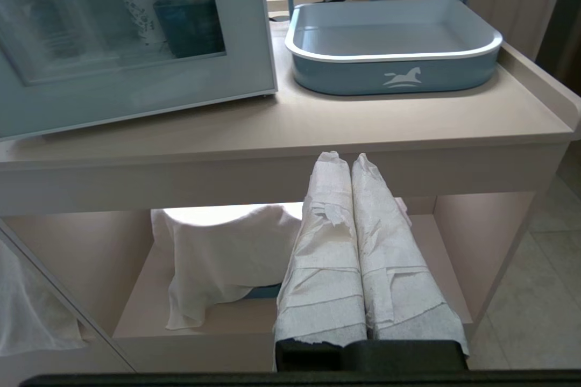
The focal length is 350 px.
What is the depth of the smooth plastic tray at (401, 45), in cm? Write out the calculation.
Actual size ≈ 31.8 cm
Endpoints: (289, 50), (501, 42)
Size in the image = sqrt((501 - 289)^2 + (50 - 42)^2) = 212 px
Depth = focal length * actual size / size in the image = 350 * 31.8 / 212 = 52.5 cm
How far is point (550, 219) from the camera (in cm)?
151.7
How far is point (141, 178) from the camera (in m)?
0.468
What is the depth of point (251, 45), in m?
0.474
